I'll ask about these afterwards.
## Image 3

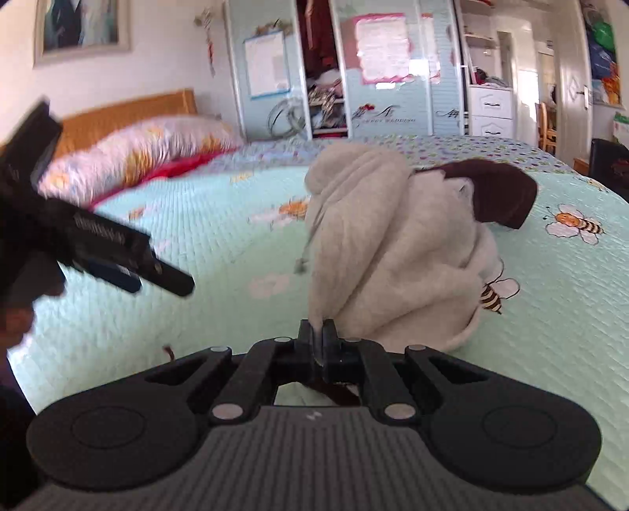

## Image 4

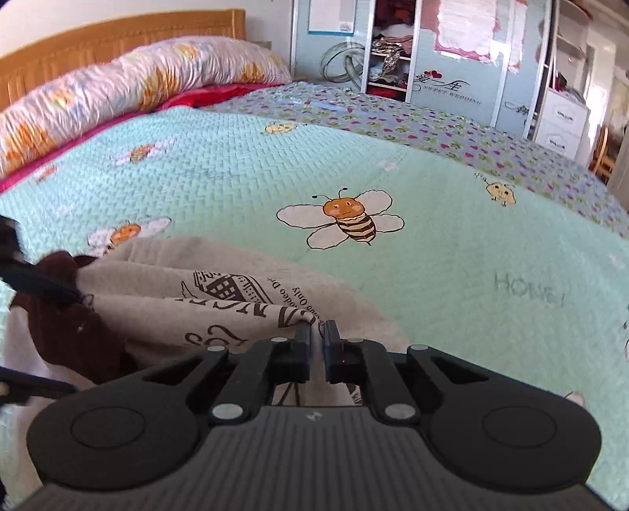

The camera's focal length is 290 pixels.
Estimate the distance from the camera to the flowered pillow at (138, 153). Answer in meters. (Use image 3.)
1.088
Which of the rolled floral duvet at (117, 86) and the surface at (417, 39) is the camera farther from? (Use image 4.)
surface at (417, 39)
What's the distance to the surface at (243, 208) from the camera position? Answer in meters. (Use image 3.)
0.636
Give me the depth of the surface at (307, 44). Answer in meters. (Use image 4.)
2.070
